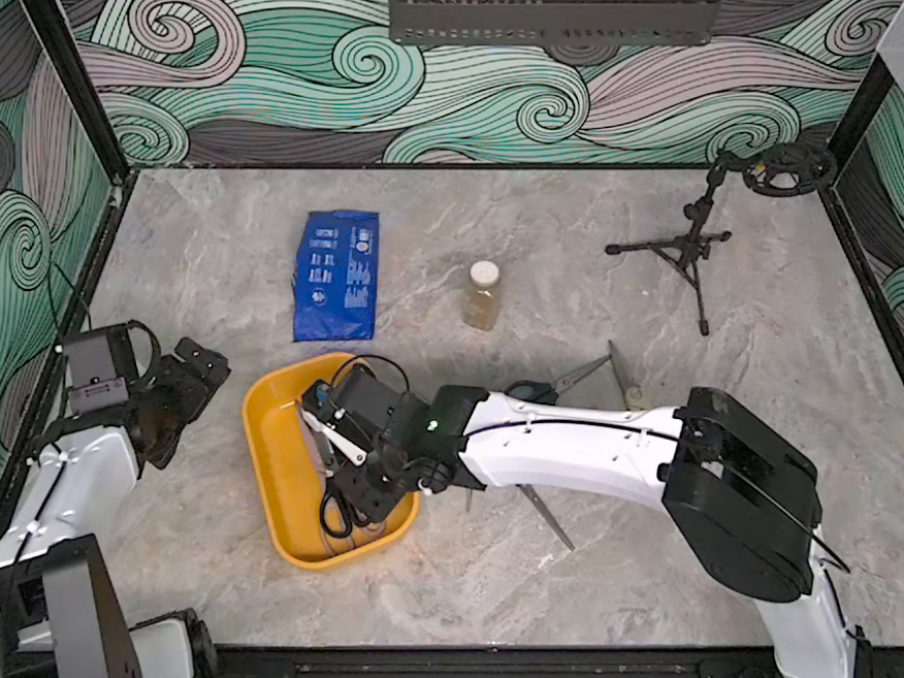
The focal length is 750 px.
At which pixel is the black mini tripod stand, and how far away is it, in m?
(774, 169), 0.882 m
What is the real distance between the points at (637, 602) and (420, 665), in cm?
24.1
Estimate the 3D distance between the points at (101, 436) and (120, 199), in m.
0.715
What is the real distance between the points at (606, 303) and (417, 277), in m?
0.274
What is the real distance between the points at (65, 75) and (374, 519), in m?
0.792
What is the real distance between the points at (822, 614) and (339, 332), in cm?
64.2
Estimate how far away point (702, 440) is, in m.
0.539
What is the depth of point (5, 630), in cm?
45.0
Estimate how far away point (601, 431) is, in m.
0.544
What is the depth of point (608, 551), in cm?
84.6
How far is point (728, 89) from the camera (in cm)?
117.3
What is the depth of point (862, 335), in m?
1.035
